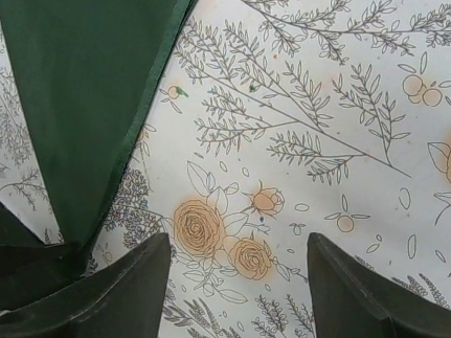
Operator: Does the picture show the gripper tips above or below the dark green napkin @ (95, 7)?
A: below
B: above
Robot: A
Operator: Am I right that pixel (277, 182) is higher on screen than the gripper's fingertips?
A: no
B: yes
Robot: B
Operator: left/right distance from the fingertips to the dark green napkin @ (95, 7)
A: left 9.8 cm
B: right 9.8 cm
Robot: A
